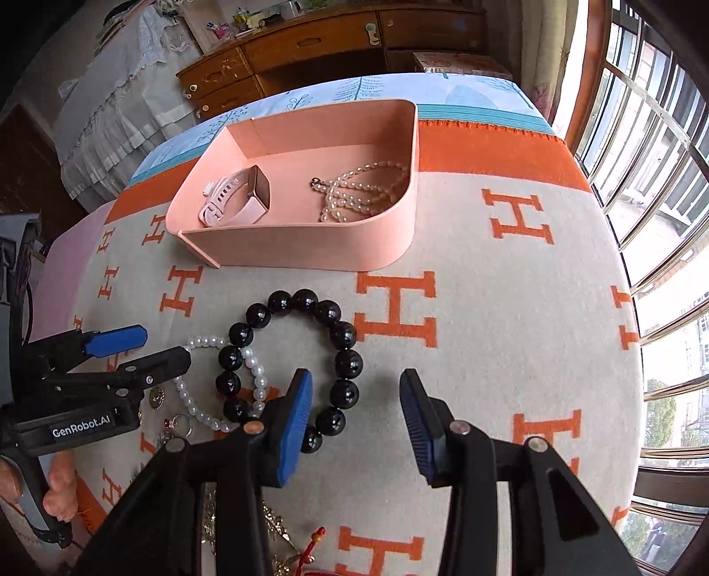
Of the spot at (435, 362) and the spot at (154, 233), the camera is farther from the spot at (154, 233).
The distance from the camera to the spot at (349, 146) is 8 inches.
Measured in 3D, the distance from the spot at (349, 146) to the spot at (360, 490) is 10 inches.
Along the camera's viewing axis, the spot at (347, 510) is 4 inches out.
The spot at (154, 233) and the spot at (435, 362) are 12 inches apart.
